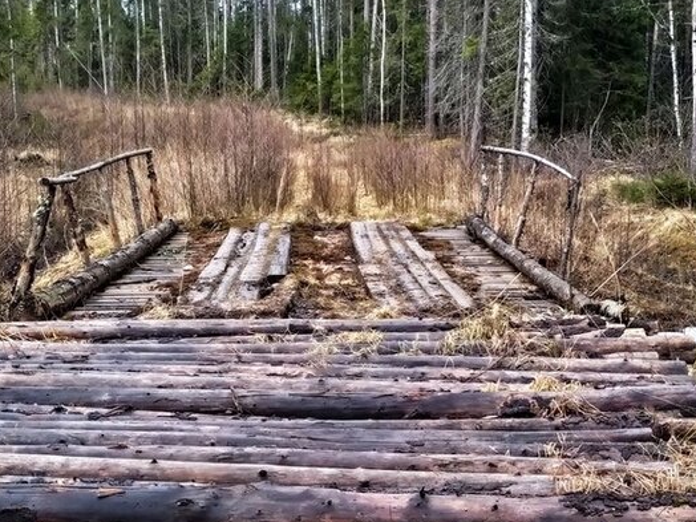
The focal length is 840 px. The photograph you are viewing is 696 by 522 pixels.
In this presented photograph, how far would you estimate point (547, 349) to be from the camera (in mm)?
5425

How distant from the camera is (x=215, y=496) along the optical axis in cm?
311

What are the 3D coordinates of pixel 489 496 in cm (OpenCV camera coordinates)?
(53, 88, 305)

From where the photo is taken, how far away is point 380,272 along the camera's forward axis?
31.7 feet

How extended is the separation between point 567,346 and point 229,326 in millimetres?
2643

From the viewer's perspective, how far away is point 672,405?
4178 mm

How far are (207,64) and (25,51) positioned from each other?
8.08 meters

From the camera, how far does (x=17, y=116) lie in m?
22.8

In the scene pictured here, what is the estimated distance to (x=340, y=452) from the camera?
3.61 meters

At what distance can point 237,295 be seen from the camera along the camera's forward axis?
27.4 feet

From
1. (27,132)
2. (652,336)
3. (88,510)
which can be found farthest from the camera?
(27,132)

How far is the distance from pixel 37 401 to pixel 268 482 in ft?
6.66

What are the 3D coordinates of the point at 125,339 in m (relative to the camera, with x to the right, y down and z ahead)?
(-1.75, 0.63, 6.63)

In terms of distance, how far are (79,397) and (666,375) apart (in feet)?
11.1

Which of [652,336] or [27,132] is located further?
[27,132]

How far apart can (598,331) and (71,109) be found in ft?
79.5

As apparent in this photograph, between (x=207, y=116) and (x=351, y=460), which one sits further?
(x=207, y=116)

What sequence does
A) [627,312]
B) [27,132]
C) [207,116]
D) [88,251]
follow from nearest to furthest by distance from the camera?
[627,312]
[88,251]
[207,116]
[27,132]

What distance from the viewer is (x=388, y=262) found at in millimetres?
10252

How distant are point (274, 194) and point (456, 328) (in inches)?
341

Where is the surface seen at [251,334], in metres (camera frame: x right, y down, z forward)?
(-0.73, 0.57, 6.37)

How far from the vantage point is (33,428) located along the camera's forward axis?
160 inches

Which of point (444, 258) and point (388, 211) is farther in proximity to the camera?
point (388, 211)
